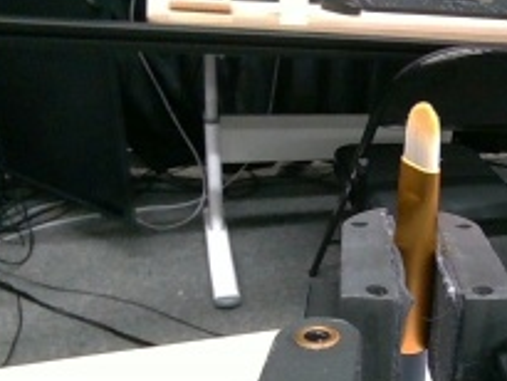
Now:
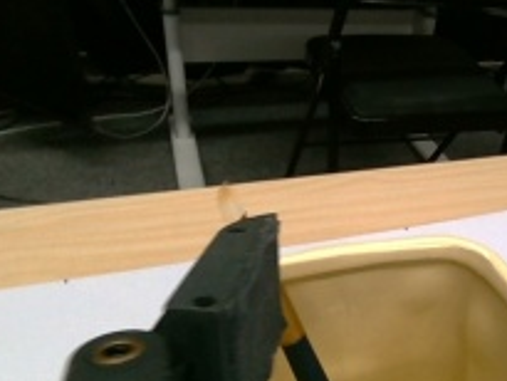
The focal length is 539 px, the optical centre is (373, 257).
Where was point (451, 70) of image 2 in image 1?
[468, 177]
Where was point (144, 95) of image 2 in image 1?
[181, 186]
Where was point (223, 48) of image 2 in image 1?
[258, 150]
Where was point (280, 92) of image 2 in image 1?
[307, 184]
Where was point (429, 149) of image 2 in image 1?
hidden
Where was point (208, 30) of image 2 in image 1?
[245, 135]
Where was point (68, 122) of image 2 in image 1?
[111, 215]
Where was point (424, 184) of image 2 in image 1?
hidden
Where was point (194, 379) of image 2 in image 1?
on the gripper
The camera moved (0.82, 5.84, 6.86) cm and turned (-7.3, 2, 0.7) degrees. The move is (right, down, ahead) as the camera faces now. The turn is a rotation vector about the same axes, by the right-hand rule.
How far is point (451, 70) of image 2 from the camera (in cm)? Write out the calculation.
Match in image 1: (468, 177)
Lens distortion: small
Corrected for the turn = (468, 177) rotated by (7.3, -2, -0.7) degrees = (450, 105)
Disparity in y = 105 - 70 = 35 px
Pixels from centre = 105 - 257 = -152 px
Depth = (focal length · move down - pixels from centre · move ahead) / disparity = (539 · 5.84 - (-152) · 6.86) / 35 = (3147.76 - (-1042.72)) / 35 = 4190.48 / 35 = 119.7 cm
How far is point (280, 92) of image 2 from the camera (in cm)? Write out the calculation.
Match in image 1: (307, 184)
Lens distortion: small
Corrected for the turn = (307, 184) rotated by (7.3, -2, -0.7) degrees = (284, 113)
Disparity in y = 113 - 92 = 21 px
Pixels from centre = 113 - 257 = -144 px
Depth = (focal length · move down - pixels from centre · move ahead) / disparity = (539 · 5.84 - (-144) · 6.86) / 21 = (3147.76 - (-987.84)) / 21 = 4135.6 / 21 = 196.9 cm
